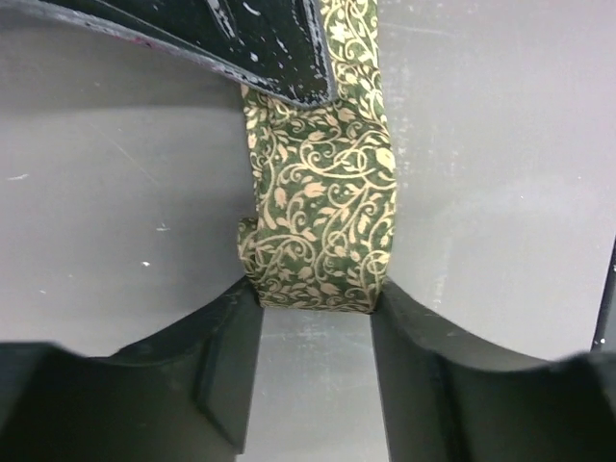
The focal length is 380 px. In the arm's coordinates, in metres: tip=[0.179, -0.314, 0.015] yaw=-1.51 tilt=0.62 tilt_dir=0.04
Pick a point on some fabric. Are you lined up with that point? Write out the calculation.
Fabric: at (315, 247)
Spot straight below the gripper: (315, 279)
Offset right in the image: about 0.000 m
Offset up in the image: about 0.022 m
Image right, in the arm's axes = (cos(yaw), sin(yaw)) = (cos(-1.51), sin(-1.51)) = (0.061, -0.998)
Image up, in the arm's axes = (-sin(yaw), cos(yaw)) = (0.998, 0.061)
Move = offset right * image right + offset up * image up = 0.000 * (0.061, -0.998) + 0.022 * (0.998, 0.061) = (0.022, 0.001) m
Goal = tip + move = (0.179, -0.314) + (0.022, 0.001) = (0.201, -0.313) m
Length of the move = sqrt(0.022^2 + 0.001^2) = 0.022 m
Lined up (within 0.02 m)? 0.022 >= 0.02, so no
